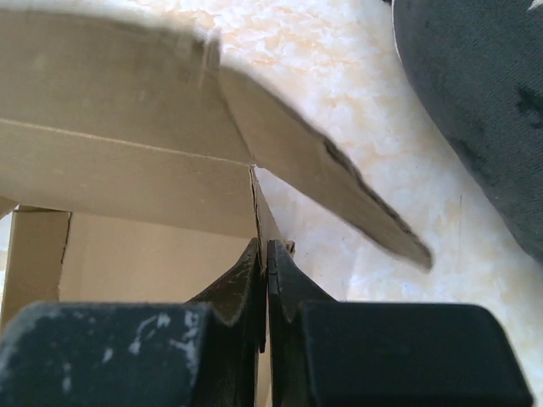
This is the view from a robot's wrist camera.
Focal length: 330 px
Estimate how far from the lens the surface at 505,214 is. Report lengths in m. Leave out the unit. 0.286
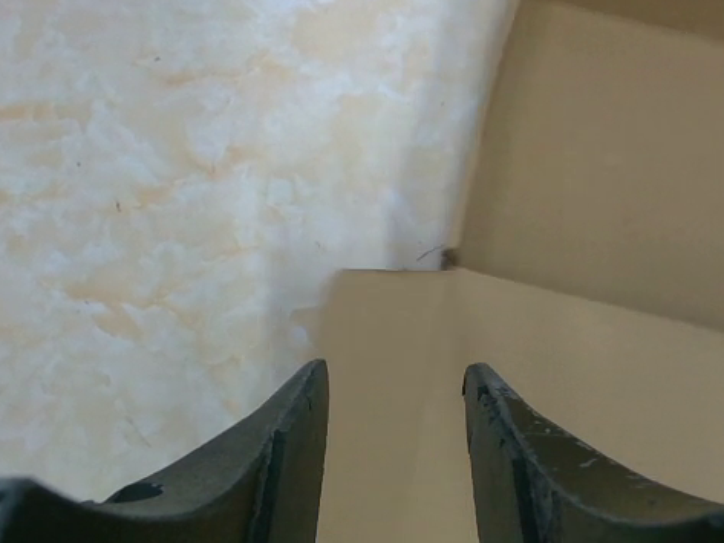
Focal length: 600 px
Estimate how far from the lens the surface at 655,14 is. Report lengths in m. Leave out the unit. 0.355
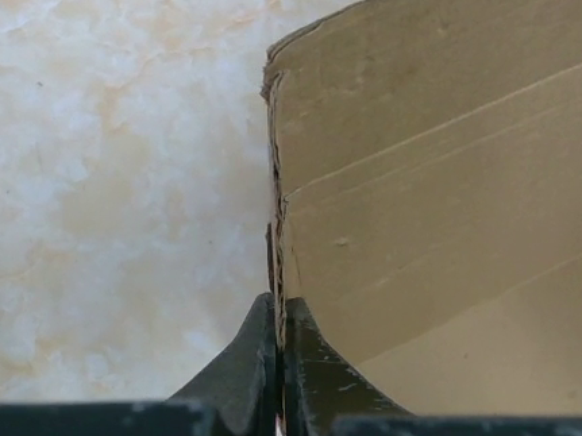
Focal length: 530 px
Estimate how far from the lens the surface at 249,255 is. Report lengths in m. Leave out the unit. 0.363
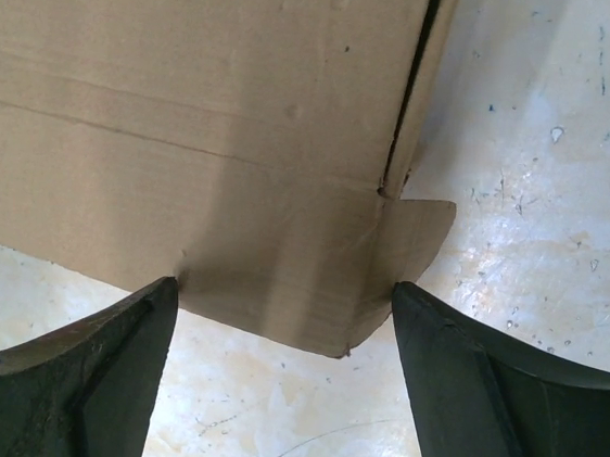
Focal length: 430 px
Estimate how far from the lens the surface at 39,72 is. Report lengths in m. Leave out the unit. 0.139
